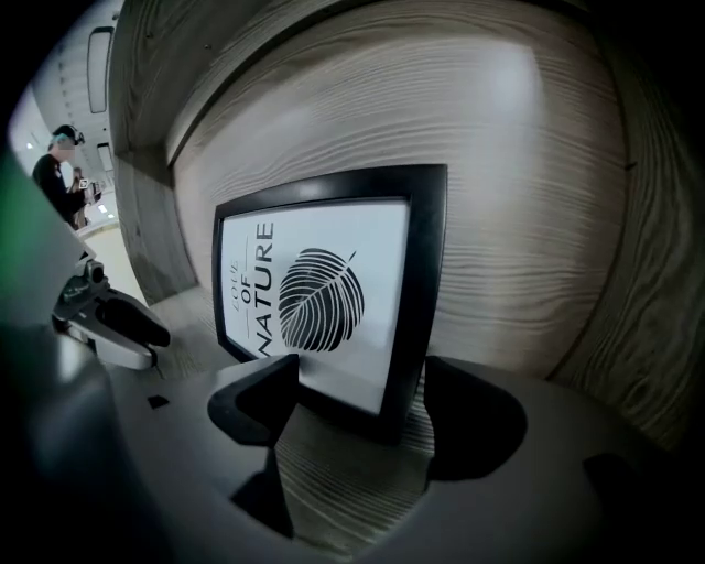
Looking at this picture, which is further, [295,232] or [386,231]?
[295,232]

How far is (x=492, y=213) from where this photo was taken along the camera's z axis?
6.1 cm

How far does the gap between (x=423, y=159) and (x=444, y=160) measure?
1.0 centimetres

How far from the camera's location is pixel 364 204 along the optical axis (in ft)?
0.267

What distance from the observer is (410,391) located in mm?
74

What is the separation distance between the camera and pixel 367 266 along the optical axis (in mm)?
82

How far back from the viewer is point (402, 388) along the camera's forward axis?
76 mm

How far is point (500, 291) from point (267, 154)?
0.615ft

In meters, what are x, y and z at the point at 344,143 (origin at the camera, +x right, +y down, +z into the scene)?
(-0.006, -0.080, 0.082)

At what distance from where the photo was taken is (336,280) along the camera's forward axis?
9.1 centimetres

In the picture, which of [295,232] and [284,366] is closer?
[284,366]

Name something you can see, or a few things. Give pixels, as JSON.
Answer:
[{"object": "person", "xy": [56, 164]}]

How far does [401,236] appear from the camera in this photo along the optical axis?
74 mm

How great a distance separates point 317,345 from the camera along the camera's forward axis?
3.86 inches

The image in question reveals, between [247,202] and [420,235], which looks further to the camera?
[247,202]

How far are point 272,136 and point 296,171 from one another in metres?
0.047

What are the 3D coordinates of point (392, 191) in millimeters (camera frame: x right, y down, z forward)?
(18, -42, 74)

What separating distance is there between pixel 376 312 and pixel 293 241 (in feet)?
0.221
